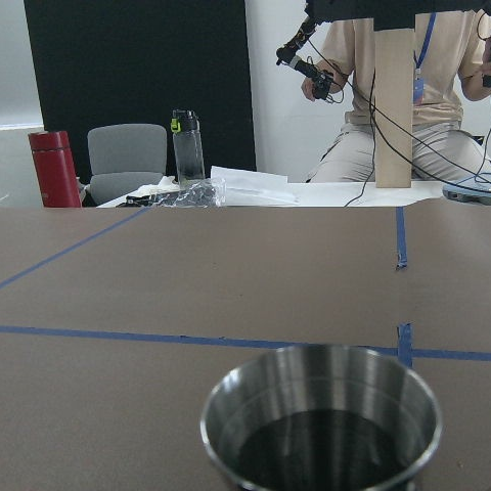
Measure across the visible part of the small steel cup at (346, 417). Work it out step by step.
Real size ≈ 4.8 cm
Endpoints: (202, 417), (441, 417)
Size in the image = 441 − 202 = 239 px
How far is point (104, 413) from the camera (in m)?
0.283
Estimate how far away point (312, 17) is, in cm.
121.9
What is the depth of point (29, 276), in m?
0.509
